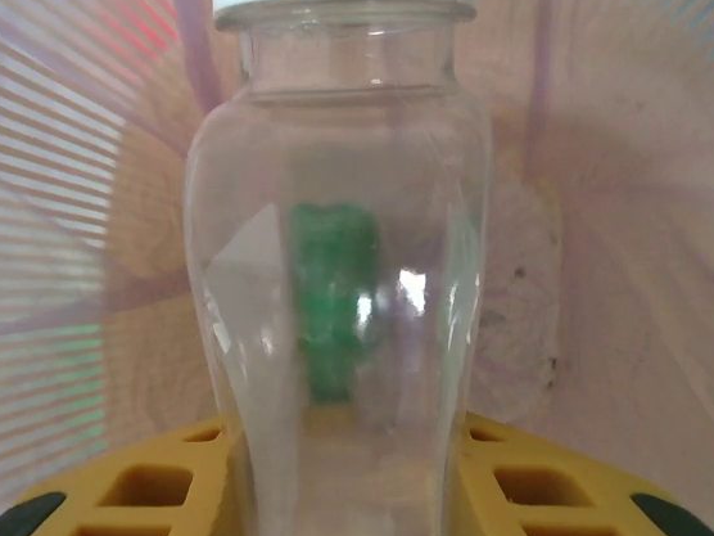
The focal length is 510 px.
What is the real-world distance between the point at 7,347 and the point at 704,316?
0.236 m

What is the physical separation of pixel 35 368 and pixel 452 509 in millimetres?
142

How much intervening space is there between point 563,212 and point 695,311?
15.2 cm

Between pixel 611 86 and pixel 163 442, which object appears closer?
pixel 163 442

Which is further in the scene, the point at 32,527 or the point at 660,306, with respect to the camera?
the point at 660,306

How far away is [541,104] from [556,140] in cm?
3.4

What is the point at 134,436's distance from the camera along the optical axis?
20.1 centimetres

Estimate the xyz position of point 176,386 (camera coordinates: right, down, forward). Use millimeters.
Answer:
(-84, 55, 235)

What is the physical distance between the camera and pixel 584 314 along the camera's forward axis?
12.20 inches

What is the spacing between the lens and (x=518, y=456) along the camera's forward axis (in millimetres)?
74

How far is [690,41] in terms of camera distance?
16.8 centimetres

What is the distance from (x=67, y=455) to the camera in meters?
0.167

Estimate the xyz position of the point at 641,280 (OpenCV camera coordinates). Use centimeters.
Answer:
(13.2, 0.6, 23.8)

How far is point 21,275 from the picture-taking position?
15.2 centimetres

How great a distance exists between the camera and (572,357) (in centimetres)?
32.7

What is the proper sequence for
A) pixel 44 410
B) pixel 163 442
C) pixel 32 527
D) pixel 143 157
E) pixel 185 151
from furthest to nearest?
pixel 185 151 > pixel 143 157 > pixel 44 410 > pixel 163 442 > pixel 32 527

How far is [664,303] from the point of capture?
8.54 inches
